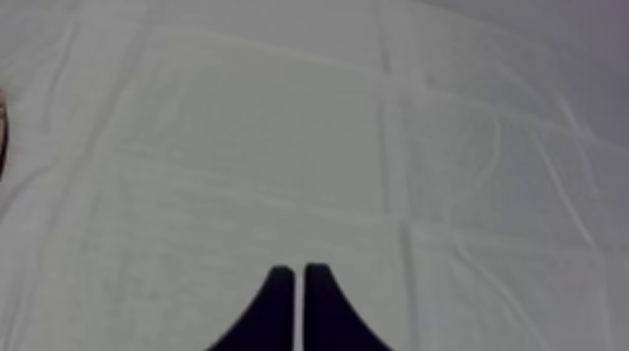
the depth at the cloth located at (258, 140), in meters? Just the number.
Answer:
0.380
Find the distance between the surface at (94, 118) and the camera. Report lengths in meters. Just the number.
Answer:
0.360
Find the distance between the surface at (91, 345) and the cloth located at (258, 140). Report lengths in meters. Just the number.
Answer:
0.200
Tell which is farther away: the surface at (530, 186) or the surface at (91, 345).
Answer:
surface at (530, 186)
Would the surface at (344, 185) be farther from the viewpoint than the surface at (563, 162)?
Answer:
no
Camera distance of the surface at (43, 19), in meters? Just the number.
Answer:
0.433
